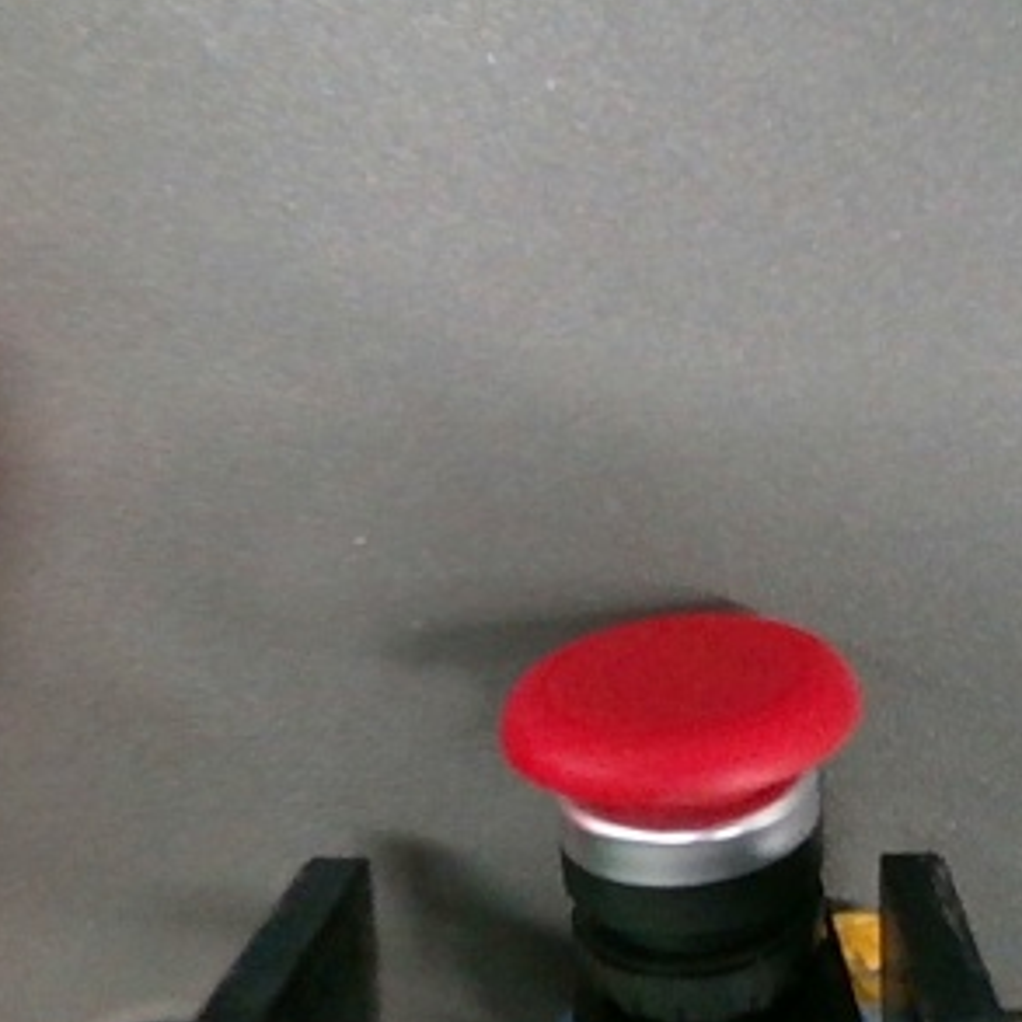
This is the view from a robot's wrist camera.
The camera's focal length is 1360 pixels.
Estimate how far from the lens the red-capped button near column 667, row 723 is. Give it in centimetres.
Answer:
13.7 cm from the camera.
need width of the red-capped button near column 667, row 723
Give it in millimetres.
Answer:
Approximately 37 mm.
